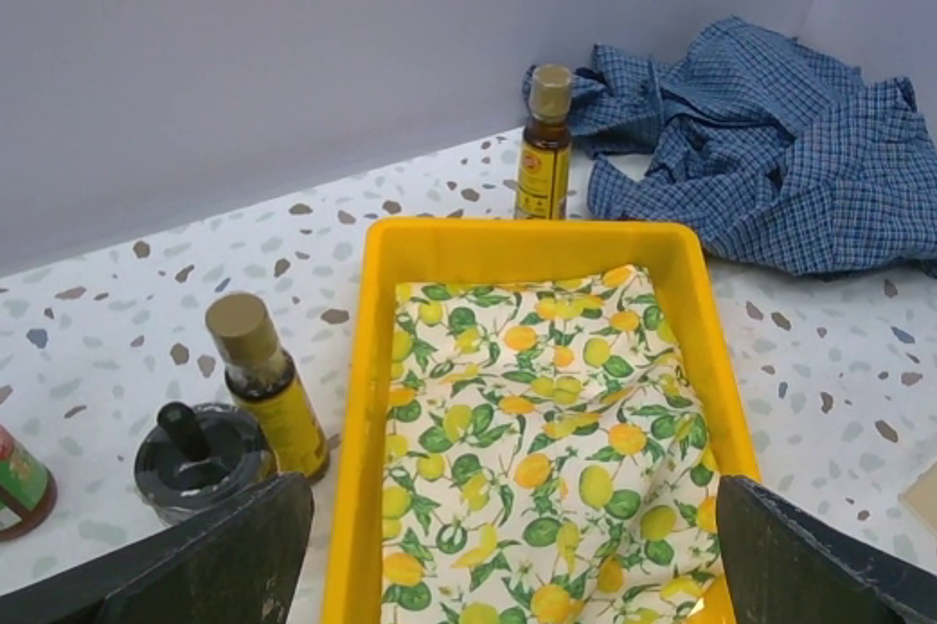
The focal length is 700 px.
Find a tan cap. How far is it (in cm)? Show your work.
Position in the image: (238, 320)
Edges: (226, 295), (258, 359)
Size in the image = √((258 − 226)² + (359 − 295)²) = 72 px
Physical size ≈ 3.5 cm
Distance from the camera = focal length × physical size ÷ size in the image = 700 × 3.5 ÷ 72 = 34.0 cm
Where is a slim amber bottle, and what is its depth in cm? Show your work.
Position in the image: (545, 155)
Edges: (524, 141), (571, 144)
Size in the image = √((571 − 524)² + (144 − 141)²) = 47 px
Physical size ≈ 3.5 cm
Distance from the camera = focal length × physical size ÷ size in the image = 700 × 3.5 ÷ 47 = 52.1 cm
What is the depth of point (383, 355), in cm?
47.9
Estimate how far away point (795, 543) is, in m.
0.105
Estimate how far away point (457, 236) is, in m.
0.523
